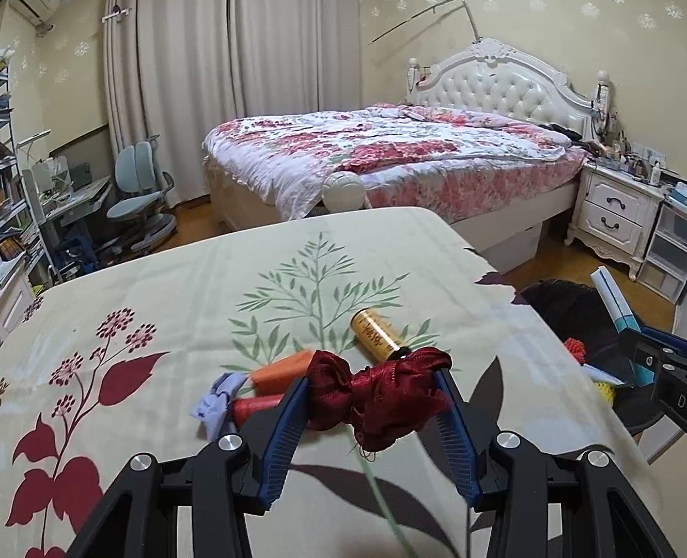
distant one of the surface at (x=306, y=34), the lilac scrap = surface at (x=306, y=34)
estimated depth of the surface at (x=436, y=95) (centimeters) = 245
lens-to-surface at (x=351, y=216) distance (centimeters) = 47
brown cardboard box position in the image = brown cardboard box not found
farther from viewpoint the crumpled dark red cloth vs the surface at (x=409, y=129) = surface at (x=409, y=129)
